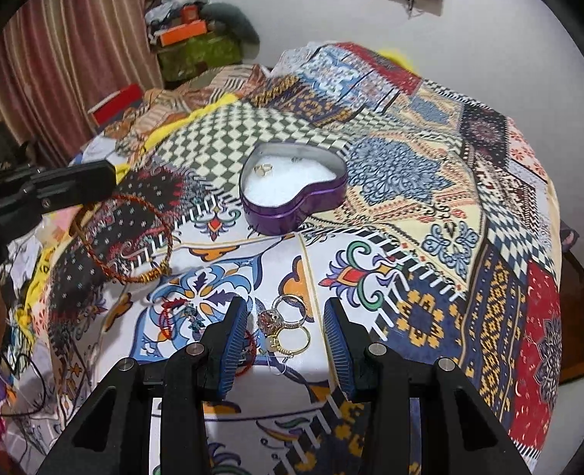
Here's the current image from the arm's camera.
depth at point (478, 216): 17.4 centimeters
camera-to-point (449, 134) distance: 31.0 centimeters
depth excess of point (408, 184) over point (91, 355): 12.3 centimeters
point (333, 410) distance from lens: 9.6 centimeters
